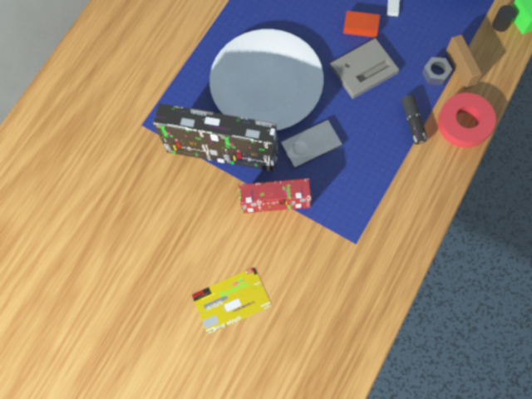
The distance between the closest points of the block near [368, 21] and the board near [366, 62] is 8 millimetres.
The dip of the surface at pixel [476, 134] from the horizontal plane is 0°.
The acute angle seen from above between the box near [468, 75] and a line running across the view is 71°.
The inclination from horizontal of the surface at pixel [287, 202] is 89°.
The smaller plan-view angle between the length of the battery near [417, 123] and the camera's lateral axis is 78°.
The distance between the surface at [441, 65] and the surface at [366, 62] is 101 millimetres.
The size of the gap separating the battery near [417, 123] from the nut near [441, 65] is 32 millimetres.
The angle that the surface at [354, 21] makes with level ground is 0°.
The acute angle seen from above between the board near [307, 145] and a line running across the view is 27°.
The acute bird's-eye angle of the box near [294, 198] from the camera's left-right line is 5°.
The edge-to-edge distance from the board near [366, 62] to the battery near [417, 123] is 38 millimetres.
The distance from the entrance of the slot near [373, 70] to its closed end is 8 millimetres.
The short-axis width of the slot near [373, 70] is 12 millimetres.
